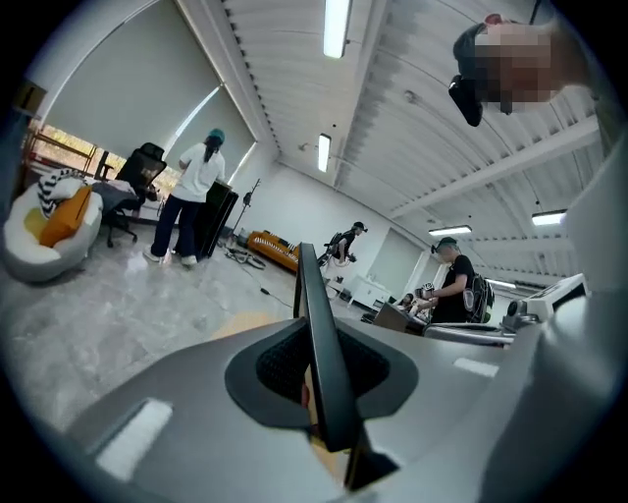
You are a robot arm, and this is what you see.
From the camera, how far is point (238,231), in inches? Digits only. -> 151.4
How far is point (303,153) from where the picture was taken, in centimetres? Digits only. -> 324.6
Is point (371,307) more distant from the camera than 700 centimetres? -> No
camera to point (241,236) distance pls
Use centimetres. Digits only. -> 339.6
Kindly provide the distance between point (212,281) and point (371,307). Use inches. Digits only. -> 147.4
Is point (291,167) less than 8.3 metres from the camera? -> Yes
